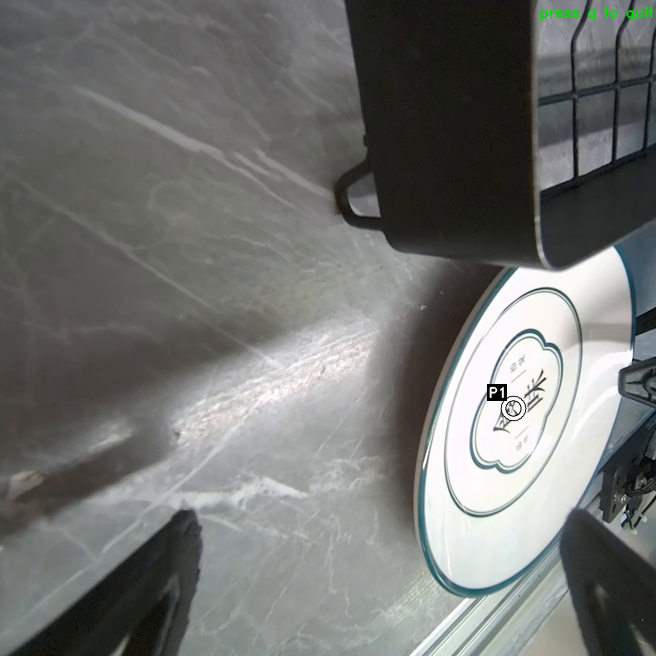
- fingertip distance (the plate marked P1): 14cm.
